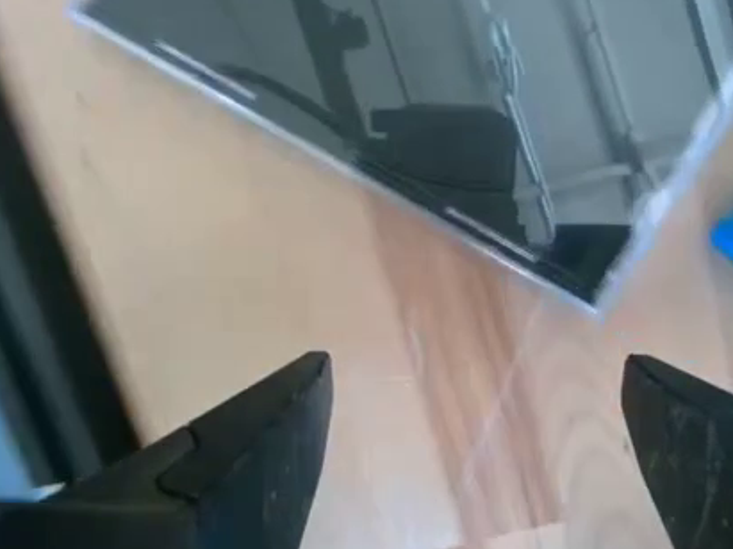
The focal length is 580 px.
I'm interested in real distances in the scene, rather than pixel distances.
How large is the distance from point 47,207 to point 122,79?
3.4 centimetres

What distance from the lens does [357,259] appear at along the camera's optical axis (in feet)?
0.421

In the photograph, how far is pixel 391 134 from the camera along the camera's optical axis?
0.396 feet

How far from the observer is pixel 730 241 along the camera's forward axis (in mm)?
113

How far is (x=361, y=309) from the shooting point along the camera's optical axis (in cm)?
13.0

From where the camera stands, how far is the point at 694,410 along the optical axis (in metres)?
0.080

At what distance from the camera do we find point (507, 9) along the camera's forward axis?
111mm

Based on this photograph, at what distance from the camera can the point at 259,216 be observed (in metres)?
0.130

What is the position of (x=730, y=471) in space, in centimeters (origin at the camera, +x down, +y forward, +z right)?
(2.6, 7.1, 4.9)

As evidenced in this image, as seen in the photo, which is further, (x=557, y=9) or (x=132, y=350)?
(x=132, y=350)

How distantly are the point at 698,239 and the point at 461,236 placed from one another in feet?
0.166

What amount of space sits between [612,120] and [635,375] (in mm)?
51

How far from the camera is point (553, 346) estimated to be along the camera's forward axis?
0.125 metres

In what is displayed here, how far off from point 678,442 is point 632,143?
2.39 inches

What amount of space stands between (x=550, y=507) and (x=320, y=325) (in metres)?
0.069

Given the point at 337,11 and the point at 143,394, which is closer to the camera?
the point at 337,11

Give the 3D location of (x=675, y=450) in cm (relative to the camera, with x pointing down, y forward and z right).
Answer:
(2.8, 8.5, 4.9)

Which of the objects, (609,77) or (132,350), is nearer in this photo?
(609,77)

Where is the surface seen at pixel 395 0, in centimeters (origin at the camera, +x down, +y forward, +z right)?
(-5.3, 11.2, 0.6)

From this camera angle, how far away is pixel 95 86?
0.426 ft
